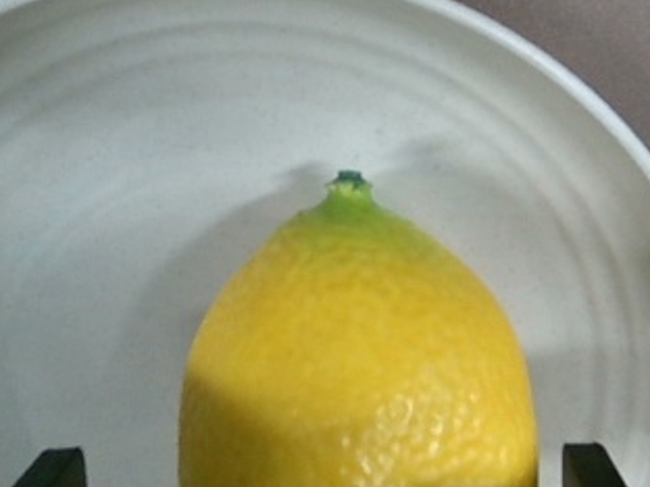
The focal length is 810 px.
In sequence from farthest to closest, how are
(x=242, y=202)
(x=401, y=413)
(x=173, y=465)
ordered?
1. (x=173, y=465)
2. (x=242, y=202)
3. (x=401, y=413)

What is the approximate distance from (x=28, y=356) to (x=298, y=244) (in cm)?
7.8

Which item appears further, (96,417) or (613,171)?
(96,417)

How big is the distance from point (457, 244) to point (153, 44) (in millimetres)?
74

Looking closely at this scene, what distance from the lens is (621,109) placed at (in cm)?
16.4

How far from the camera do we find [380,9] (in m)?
0.140

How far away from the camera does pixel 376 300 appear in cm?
12.9

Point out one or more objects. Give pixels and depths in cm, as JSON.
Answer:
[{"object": "plate", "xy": [21, 202], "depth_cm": 16.9}, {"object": "lemon", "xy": [359, 433], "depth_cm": 12.2}]

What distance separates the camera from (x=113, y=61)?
0.154 m

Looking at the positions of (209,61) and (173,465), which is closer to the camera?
(209,61)

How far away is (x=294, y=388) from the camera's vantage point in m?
0.126

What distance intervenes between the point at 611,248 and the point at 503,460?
0.183ft

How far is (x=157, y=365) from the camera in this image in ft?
0.603

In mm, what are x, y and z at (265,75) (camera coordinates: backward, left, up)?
(-156, 11, 33)

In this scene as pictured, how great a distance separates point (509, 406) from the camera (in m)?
0.130

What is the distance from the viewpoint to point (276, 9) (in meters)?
0.145

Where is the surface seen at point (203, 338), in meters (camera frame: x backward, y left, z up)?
(-0.145, 0.021, -0.016)

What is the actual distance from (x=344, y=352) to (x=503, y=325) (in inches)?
1.23
